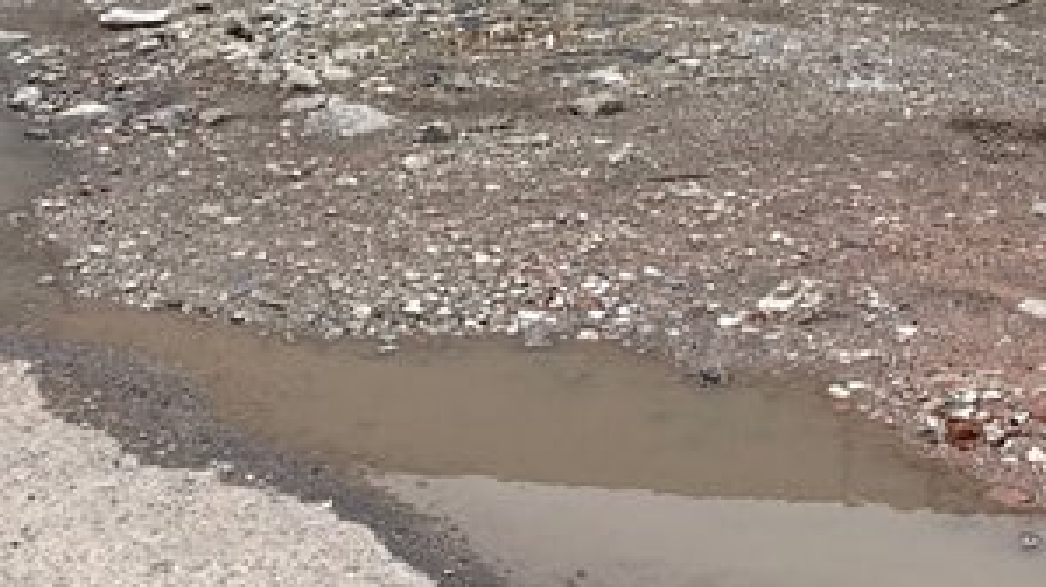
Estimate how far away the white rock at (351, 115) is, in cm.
595.3
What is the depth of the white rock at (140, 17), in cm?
710.2
